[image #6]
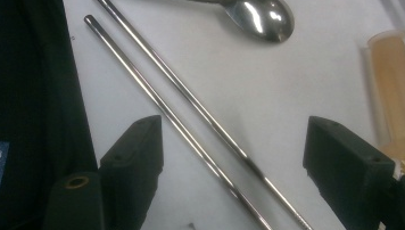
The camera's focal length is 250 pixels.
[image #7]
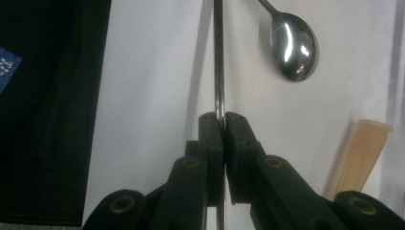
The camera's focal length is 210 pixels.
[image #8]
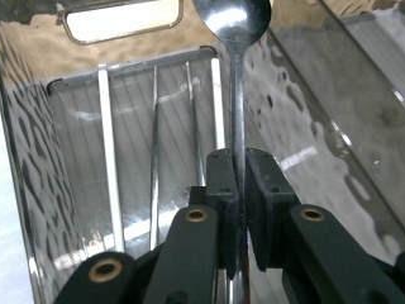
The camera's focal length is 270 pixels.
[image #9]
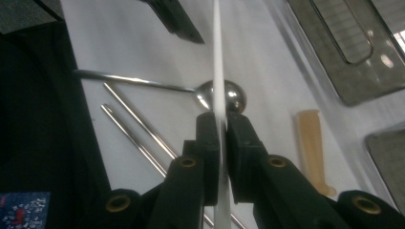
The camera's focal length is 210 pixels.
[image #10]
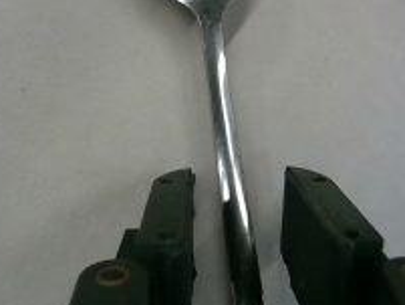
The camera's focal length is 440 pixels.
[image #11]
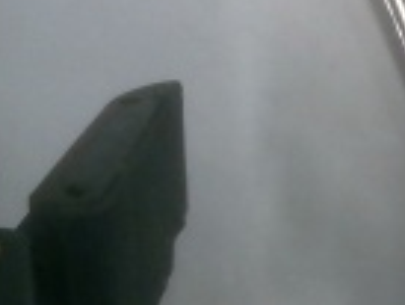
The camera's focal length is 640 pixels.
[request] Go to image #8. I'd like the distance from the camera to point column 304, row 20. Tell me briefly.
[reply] Depth: 21 centimetres.
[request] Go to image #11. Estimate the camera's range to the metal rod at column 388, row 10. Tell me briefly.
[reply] Looks like 13 centimetres.
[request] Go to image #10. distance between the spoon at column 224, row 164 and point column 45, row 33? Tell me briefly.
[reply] About 6 centimetres.
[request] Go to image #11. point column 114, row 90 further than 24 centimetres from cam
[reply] no
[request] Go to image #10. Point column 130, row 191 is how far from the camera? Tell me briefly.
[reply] Roughly 11 centimetres from the viewpoint.
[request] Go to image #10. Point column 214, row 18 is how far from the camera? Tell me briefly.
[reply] 10 centimetres.
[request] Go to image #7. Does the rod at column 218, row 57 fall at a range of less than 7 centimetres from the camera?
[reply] no
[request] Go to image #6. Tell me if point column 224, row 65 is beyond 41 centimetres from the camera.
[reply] no
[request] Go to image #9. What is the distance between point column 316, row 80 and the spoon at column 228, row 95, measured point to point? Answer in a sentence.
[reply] It comes to 10 centimetres.
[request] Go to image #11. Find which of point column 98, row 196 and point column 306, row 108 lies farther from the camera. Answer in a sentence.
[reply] Point column 306, row 108 is further.
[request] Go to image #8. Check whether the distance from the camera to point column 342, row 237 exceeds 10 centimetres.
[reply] no
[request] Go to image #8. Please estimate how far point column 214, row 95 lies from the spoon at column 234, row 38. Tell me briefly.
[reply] roughly 13 centimetres
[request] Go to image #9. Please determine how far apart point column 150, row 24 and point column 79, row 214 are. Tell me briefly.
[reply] Looks like 24 centimetres.
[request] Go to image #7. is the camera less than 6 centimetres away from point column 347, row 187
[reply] no
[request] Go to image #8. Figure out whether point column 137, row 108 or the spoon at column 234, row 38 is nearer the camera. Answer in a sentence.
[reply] The spoon at column 234, row 38 is closer to the camera.
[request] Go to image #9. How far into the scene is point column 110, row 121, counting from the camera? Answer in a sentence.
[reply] The camera is 21 centimetres from point column 110, row 121.
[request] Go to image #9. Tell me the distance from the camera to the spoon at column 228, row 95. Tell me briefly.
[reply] Around 21 centimetres.
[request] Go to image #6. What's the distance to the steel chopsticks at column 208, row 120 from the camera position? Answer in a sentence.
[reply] It's 16 centimetres away.
